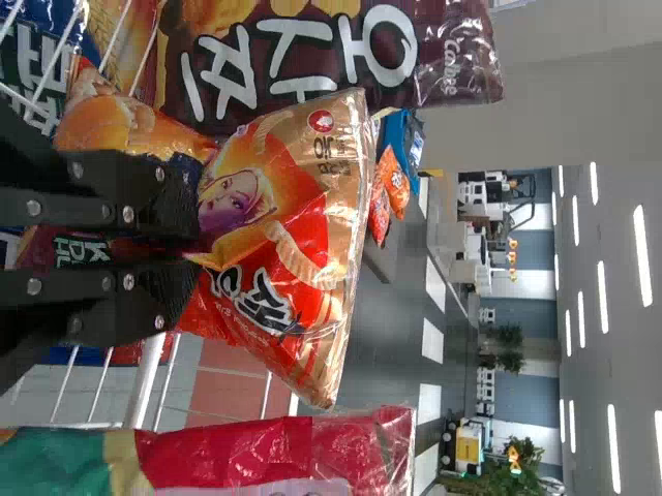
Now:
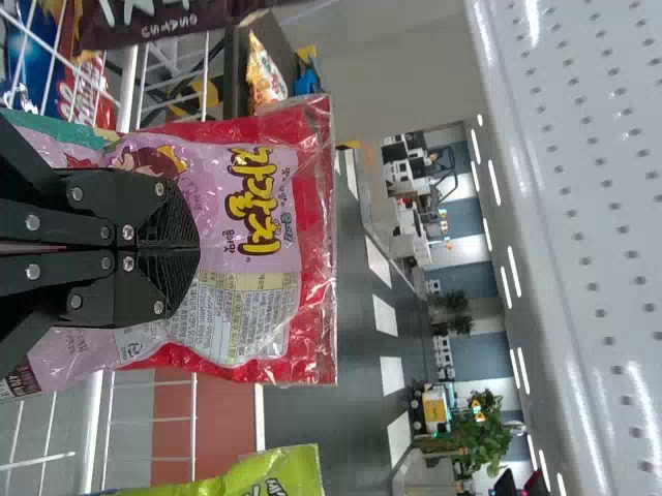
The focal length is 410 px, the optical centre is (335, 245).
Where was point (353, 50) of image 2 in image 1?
hidden
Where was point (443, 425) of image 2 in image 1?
[473, 466]
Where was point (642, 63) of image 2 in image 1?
out of view
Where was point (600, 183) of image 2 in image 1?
out of view
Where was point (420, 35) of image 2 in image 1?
[536, 70]
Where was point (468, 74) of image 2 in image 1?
[582, 118]
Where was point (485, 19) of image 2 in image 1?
out of view
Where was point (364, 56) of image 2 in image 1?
hidden
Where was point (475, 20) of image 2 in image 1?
out of view
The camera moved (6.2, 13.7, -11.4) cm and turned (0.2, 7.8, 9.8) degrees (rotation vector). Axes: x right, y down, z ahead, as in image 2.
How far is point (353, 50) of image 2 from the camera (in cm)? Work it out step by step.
In image 1: hidden, so can't triangulate
Estimated depth ≈ 181.8 cm
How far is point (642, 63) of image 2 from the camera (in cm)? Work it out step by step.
In image 1: out of view, so can't triangulate
Estimated depth ≈ 27.2 cm
